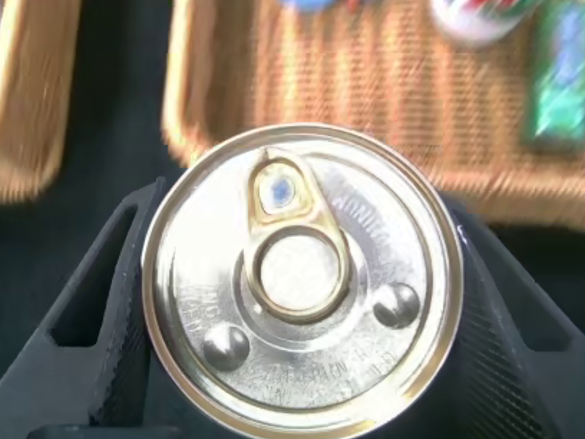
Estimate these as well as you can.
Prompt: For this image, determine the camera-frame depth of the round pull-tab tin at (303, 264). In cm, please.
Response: around 9.9 cm

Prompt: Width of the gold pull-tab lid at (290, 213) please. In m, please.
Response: around 0.020 m

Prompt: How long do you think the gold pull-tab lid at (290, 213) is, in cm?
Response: around 3.6 cm

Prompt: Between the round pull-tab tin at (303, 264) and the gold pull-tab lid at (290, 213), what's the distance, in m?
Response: around 0.011 m

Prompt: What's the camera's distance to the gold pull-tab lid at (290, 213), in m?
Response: around 0.101 m

